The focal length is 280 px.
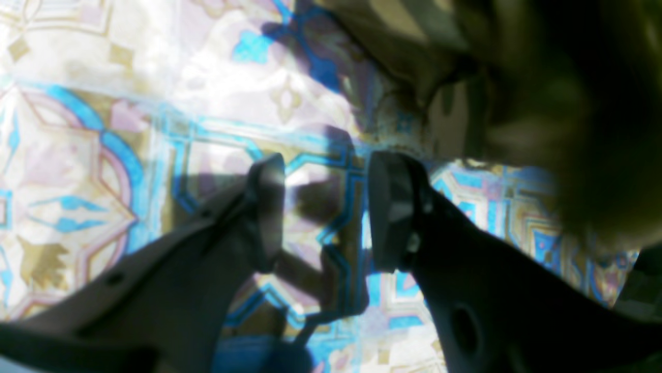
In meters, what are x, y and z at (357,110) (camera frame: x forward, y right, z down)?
(0.136, 0.010, -0.038)

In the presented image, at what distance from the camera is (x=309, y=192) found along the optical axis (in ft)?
0.418

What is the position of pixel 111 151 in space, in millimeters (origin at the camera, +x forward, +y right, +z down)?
(102, -82, -14)

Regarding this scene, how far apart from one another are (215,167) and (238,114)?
0.024 metres

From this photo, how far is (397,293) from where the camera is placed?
5.65 inches

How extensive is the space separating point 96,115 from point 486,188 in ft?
0.625

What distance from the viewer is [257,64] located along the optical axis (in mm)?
119

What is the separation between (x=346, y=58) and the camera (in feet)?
0.438

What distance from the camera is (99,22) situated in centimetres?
9.9

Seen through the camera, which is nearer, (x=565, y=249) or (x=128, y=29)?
(x=128, y=29)

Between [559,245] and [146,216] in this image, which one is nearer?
[146,216]

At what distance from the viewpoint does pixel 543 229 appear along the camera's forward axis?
18.7 centimetres

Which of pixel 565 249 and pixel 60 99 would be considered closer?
pixel 60 99

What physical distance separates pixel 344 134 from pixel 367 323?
92 millimetres

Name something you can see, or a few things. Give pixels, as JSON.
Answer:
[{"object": "T-shirt", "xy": [517, 77]}]

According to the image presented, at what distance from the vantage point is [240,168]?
118mm

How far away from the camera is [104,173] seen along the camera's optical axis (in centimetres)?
10.1
